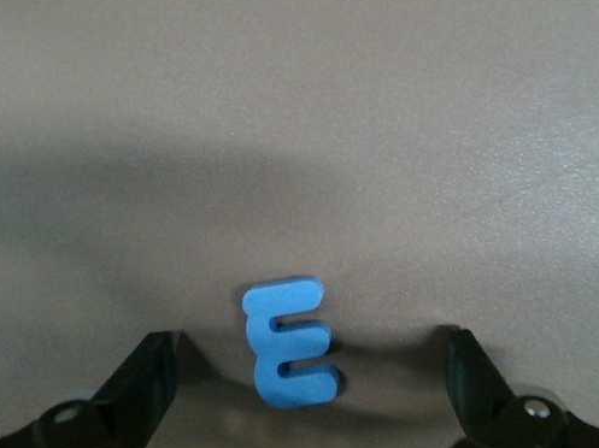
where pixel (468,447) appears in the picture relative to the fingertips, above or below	below
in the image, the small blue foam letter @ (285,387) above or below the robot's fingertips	below
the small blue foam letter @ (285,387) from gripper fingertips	1 inch
